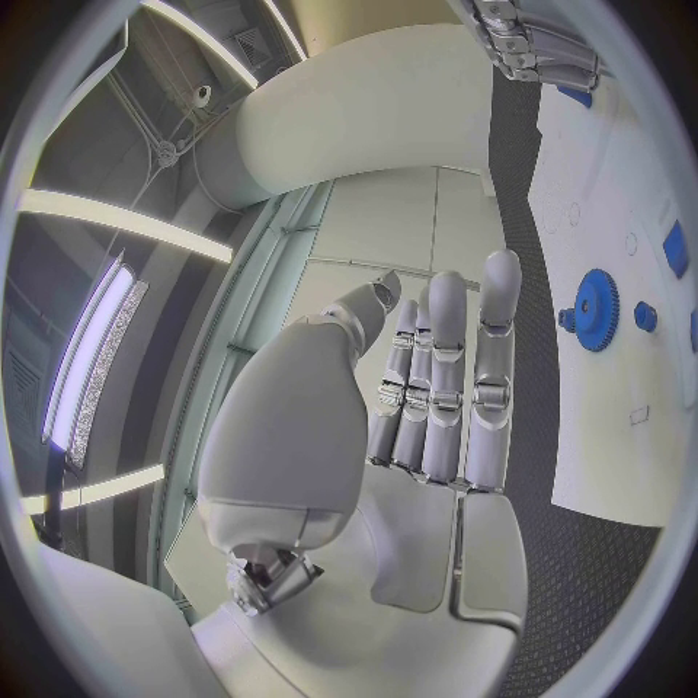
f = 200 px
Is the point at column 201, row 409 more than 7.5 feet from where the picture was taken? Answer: no
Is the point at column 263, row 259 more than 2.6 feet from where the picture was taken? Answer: yes
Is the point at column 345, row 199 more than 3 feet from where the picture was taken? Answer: yes
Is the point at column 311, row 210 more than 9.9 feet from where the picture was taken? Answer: no
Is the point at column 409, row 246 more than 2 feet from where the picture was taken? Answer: yes
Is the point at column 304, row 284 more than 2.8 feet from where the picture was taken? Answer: yes
